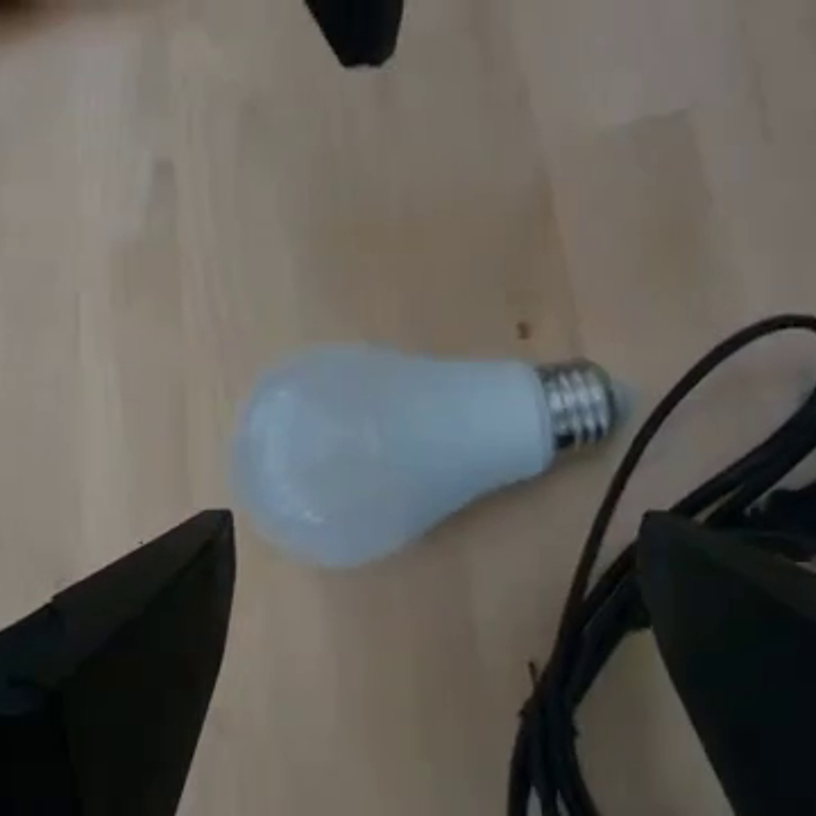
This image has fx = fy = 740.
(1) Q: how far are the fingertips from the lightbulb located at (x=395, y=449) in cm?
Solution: about 8.8 cm
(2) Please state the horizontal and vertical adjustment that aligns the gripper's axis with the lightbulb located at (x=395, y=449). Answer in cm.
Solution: left by 0.3 cm / down by 2.1 cm
